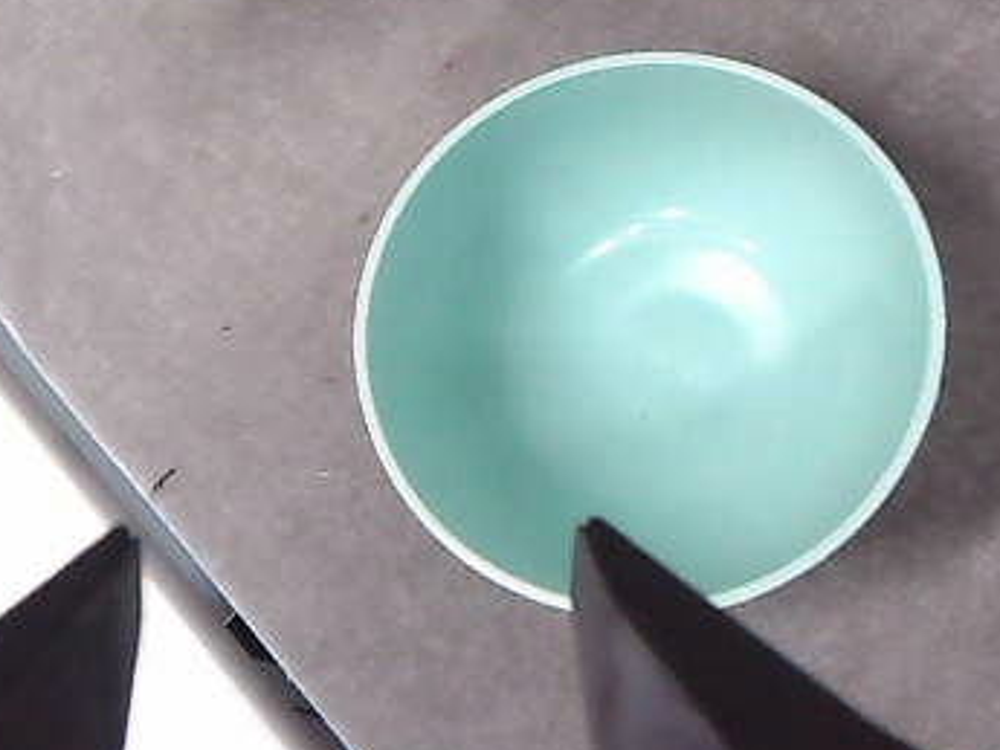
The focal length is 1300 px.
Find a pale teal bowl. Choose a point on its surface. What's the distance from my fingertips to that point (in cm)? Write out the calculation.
Where the fingertips would meet: at (361, 567), depth ≈ 12.3 cm
Pale teal bowl: at (653, 314), depth ≈ 32.1 cm
Ahead = object depth - fingertip depth = 32.1 - 12.3 = 19.8 cm
Right of the fingertips ≈ 7.4 cm
Down from the fingertips ≈ -1.5 cm
Total distance = √(ahead² + right² + down²) = √(19.8² + 7.4² + (-1.5)²) = 21.2 cm
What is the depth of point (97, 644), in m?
0.105
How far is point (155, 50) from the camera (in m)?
0.408
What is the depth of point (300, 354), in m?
0.357
